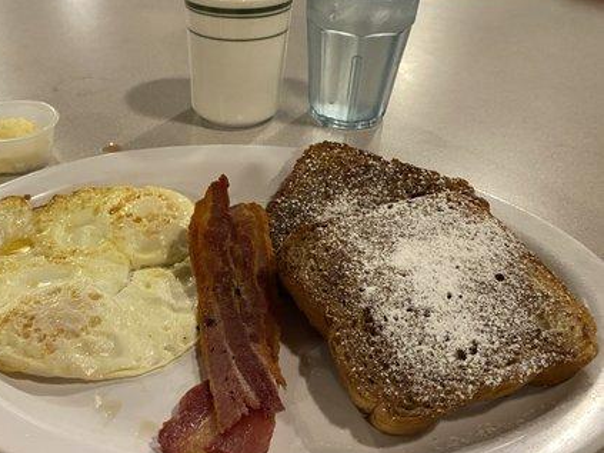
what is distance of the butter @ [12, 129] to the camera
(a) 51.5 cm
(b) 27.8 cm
(a) 51.5 cm

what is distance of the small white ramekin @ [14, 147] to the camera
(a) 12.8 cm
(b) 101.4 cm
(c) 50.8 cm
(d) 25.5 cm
(c) 50.8 cm

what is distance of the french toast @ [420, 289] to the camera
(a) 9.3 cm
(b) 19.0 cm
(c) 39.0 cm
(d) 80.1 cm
(c) 39.0 cm

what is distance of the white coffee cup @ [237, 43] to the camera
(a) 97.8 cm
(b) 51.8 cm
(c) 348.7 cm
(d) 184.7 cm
(b) 51.8 cm

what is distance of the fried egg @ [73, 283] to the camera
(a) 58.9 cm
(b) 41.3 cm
(b) 41.3 cm

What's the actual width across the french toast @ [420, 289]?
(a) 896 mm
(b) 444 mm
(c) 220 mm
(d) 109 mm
(d) 109 mm

